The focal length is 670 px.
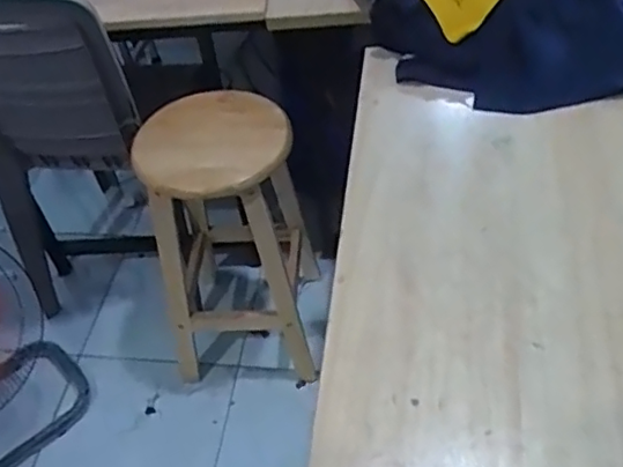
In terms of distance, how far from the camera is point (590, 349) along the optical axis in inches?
25.35

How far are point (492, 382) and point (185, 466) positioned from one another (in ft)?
3.459

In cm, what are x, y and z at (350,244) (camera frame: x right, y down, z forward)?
(4.5, 1.3, 77.2)

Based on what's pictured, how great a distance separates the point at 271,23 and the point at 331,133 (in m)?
0.479

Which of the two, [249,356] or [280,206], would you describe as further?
[249,356]

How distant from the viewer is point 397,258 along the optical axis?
743 mm

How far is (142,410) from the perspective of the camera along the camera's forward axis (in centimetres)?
161.2

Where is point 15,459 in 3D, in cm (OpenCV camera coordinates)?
(-67.5, 51.5, 153.4)

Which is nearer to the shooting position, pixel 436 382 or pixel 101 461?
pixel 436 382

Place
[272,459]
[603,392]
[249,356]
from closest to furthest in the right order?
[603,392] → [272,459] → [249,356]

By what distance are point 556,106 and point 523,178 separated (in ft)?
0.580

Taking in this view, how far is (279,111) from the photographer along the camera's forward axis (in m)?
1.317

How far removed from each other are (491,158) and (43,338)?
54.85 inches

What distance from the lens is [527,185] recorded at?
0.802 m

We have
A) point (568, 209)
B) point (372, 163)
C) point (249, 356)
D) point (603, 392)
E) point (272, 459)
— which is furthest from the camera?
point (249, 356)

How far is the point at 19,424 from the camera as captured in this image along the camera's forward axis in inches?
62.29

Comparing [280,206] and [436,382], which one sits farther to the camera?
[280,206]

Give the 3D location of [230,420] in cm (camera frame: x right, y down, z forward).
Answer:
(-18.7, 43.2, 155.5)

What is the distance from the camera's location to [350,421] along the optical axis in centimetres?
61.6

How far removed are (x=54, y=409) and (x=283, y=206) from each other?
2.421 ft

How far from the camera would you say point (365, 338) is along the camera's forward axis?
0.681 metres

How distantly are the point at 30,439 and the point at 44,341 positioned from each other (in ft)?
0.961

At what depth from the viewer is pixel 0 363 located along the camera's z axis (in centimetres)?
171.9
